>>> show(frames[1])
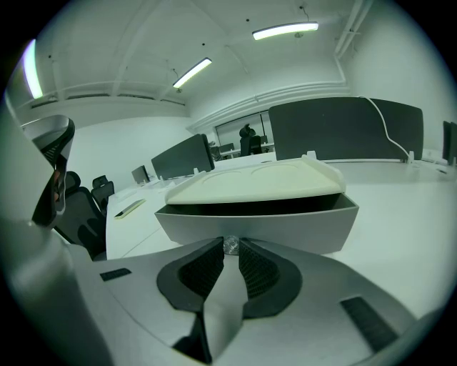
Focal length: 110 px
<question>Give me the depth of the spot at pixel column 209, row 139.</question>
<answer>4.08m.</answer>
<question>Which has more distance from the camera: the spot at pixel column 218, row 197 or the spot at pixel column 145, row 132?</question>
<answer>The spot at pixel column 145, row 132.</answer>
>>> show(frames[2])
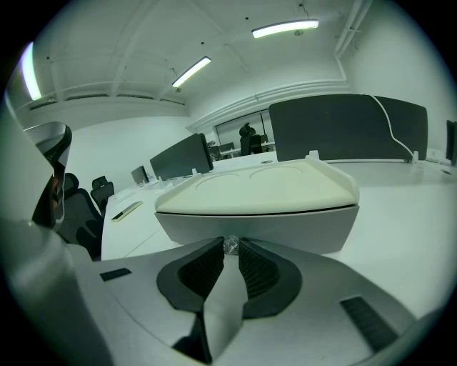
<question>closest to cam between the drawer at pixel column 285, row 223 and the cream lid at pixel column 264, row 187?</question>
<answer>The drawer.</answer>
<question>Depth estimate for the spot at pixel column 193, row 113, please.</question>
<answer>3.68m.</answer>
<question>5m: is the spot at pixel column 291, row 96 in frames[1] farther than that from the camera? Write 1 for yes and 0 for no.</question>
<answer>0</answer>
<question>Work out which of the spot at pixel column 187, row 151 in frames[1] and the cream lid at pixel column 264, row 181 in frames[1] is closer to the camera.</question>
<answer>The cream lid at pixel column 264, row 181 in frames[1].</answer>
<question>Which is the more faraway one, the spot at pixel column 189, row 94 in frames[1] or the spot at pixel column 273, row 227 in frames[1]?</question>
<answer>The spot at pixel column 189, row 94 in frames[1].</answer>
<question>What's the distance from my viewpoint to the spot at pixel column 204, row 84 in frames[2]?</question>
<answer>2.90m.</answer>
